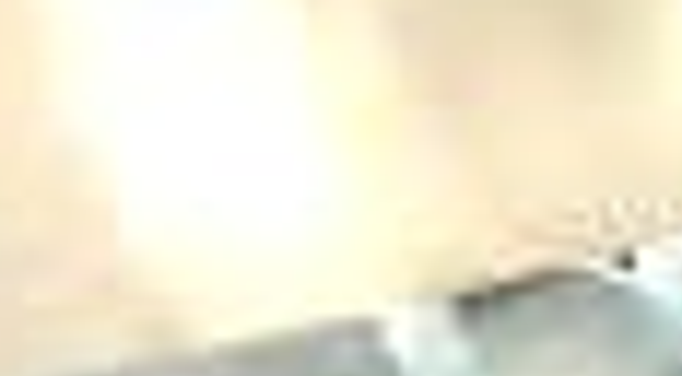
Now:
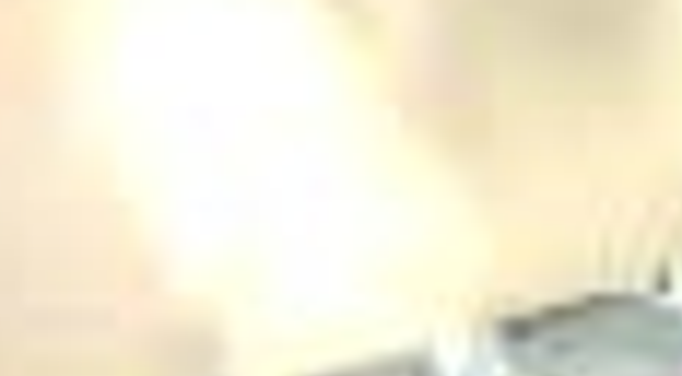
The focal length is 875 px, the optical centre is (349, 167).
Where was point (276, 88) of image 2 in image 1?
[241, 39]
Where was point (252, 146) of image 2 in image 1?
[213, 98]
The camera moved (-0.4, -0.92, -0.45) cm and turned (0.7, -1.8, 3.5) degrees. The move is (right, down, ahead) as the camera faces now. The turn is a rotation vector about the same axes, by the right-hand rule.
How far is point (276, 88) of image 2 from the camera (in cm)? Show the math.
In image 1: (241, 39)
Lens distortion: small
Corrected for the turn = (241, 39) rotated by (-0.7, 1.8, -3.5) degrees = (262, 56)
Parallax in y = 56 - 88 = -32 px
Pixels from centre = 56 - 167 = -111 px
Depth = (focal length · move down - pixels from centre · move ahead) / parallax = (875 · (-0.92) - (-111) · (-0.45)) / (-32) = (-805 - 49.95) / (-32) = -854.95 / (-32) = 26.7 cm
